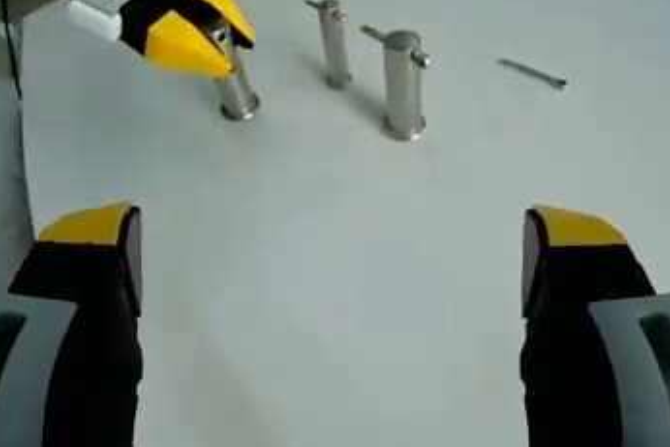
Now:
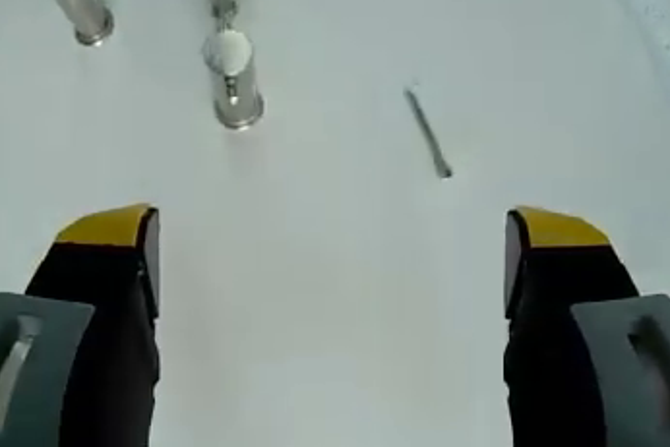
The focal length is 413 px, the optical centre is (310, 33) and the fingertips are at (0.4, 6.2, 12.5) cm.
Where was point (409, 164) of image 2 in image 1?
[535, 93]
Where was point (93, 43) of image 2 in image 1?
[244, 117]
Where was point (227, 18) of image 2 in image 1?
[346, 81]
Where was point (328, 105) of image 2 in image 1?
[460, 92]
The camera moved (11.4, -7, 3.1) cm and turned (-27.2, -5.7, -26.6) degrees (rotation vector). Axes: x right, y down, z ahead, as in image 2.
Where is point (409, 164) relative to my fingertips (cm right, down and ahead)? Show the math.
Same point in image 1: (535, 93)
Lens distortion: too large to triangulate
Depth ≈ 20.3 cm
Right of the camera ≈ 5.2 cm
Down from the camera ≈ 6.8 cm
Offset = (right, down, depth) − fingertips = (5.2, 6.8, 20.3) − (0.4, 6.2, 12.5) = (4.8, 0.6, 7.8) cm
If I closed now, would that point be between the fingertips? no
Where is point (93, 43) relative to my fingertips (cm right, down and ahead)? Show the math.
Same point in image 1: (244, 117)
Lens distortion: too large to triangulate
Depth ≈ 22.0 cm
Right of the camera ≈ -12.8 cm
Down from the camera ≈ 0.6 cm
Offset = (right, down, depth) − fingertips = (-12.8, 0.6, 22.0) − (0.4, 6.2, 12.5) = (-13.2, -5.6, 9.5) cm
If I closed now, would that point be between the fingertips? no
